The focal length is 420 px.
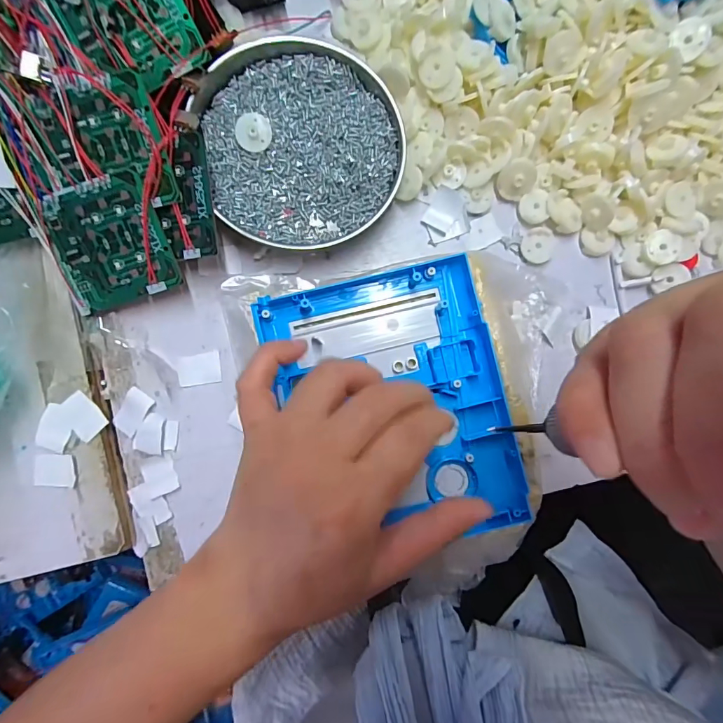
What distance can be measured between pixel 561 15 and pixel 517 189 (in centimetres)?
10.3

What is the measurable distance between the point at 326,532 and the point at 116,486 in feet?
0.614

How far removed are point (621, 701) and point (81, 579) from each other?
70.9cm

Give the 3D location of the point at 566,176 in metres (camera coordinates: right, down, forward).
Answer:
(0.138, -0.125, 0.281)

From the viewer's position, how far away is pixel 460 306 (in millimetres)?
255

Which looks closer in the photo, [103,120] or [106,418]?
[103,120]

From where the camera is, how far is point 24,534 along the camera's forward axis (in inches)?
10.64

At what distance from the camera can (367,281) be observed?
0.846 feet

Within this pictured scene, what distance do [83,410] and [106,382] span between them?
25 mm

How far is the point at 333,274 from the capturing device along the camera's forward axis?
29.0 cm

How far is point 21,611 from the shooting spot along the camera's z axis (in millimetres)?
626

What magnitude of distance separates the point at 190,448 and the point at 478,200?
0.860ft

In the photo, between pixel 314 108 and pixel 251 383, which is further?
pixel 314 108

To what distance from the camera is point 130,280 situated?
0.266m

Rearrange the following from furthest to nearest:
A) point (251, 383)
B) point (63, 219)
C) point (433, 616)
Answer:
point (63, 219) > point (433, 616) > point (251, 383)

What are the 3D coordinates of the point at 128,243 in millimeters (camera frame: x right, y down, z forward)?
(-145, -73, 258)

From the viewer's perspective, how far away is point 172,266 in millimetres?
263

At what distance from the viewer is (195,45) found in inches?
9.60

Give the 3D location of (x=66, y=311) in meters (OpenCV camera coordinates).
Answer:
(-0.192, -0.033, 0.272)

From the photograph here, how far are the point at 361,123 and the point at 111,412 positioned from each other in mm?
258

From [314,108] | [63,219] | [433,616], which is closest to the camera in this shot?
[433,616]

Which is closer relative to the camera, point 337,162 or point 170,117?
point 170,117

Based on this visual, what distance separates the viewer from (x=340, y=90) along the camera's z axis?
27.9 cm
